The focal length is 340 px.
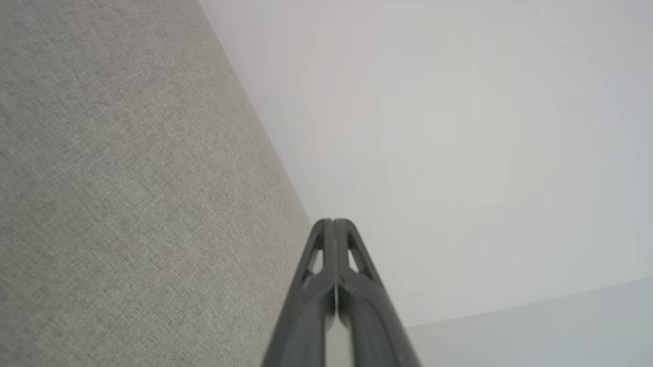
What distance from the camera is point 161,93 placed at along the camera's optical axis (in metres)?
0.254

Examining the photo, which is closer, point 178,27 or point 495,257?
point 178,27

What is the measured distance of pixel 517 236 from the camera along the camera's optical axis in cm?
69.0

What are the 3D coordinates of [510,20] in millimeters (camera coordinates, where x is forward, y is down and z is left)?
(476, -238, -266)

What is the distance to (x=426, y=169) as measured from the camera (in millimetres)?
639

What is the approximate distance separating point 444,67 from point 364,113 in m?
0.151

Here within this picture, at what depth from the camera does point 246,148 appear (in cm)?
35.6

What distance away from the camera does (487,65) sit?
523mm

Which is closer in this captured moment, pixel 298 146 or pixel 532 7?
pixel 532 7

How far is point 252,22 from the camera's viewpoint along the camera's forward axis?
1.795 ft

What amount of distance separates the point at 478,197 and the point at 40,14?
665 mm

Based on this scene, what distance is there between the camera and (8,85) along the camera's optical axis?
155mm

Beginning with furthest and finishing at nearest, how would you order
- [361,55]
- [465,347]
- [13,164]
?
[465,347] > [361,55] > [13,164]

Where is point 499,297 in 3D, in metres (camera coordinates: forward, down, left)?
(0.794, 0.269, -0.407)

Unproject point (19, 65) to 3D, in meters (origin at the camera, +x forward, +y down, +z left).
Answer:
(0.162, -0.058, 0.150)

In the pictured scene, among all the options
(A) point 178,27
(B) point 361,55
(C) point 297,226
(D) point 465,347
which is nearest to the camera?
(A) point 178,27

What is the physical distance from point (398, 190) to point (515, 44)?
1.046 feet

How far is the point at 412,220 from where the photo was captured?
70.6cm

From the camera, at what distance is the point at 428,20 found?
50.6 cm

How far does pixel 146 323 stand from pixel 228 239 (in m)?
0.093

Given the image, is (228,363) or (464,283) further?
(464,283)

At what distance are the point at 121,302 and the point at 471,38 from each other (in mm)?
545

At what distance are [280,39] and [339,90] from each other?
128 millimetres
